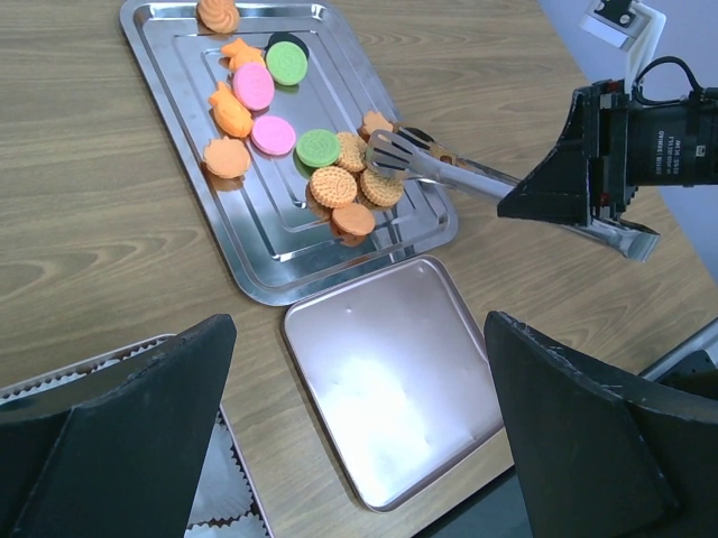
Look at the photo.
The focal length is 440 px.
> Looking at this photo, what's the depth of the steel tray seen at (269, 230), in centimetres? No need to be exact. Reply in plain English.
It's about 40 cm away.
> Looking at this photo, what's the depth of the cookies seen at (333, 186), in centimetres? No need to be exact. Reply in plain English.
It's about 43 cm away.
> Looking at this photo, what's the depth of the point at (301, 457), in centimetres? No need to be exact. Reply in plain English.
It's about 33 cm away.
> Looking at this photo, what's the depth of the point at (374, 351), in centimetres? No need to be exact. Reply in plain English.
It's about 39 cm away.
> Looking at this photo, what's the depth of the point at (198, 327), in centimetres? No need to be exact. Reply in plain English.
It's about 13 cm away.
